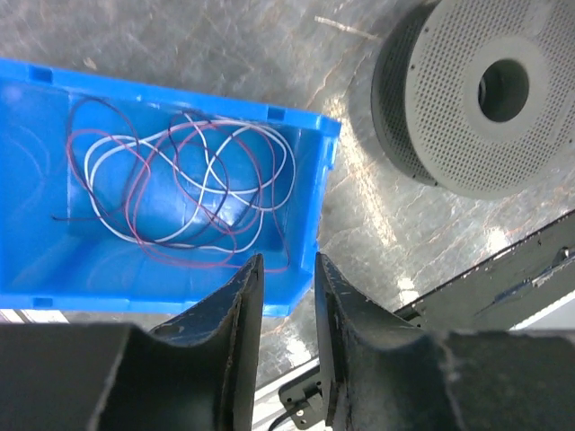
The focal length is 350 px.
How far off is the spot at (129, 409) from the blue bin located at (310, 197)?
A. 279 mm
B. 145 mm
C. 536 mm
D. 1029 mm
A.
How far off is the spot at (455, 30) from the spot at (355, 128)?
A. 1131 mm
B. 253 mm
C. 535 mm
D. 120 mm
D.
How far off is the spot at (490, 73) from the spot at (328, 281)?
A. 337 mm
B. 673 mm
A.
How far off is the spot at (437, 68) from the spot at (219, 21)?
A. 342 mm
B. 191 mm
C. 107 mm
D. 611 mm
B.
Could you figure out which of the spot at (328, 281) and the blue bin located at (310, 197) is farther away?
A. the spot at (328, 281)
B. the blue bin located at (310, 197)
B.
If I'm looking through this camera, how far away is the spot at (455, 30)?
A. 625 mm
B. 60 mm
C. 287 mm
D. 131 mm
C.
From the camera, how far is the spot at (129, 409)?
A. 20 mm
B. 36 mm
B.
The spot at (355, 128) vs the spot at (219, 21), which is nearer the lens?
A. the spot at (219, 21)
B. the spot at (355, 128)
A.
